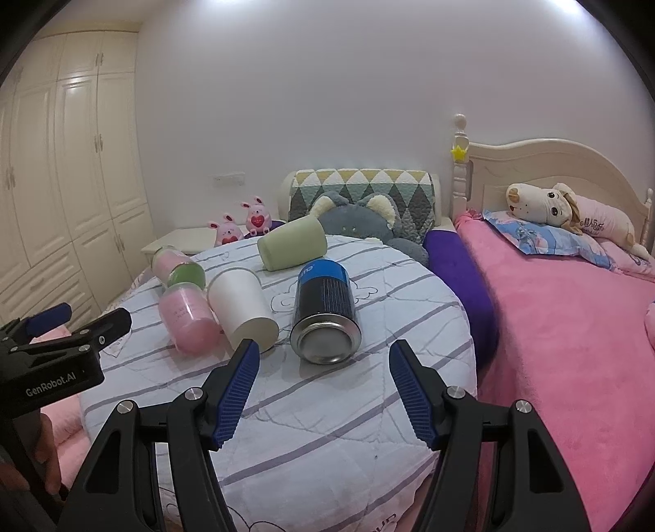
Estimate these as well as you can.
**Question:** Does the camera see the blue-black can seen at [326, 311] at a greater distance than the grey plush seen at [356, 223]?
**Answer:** No

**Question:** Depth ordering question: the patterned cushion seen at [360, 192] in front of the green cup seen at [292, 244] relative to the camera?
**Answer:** No

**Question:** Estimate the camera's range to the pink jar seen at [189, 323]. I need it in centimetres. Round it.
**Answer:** 22 centimetres

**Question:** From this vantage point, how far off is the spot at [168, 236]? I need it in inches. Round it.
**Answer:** 62 inches

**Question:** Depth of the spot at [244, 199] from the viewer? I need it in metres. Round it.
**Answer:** 1.43 metres

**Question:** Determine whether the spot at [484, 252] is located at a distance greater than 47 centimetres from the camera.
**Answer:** Yes

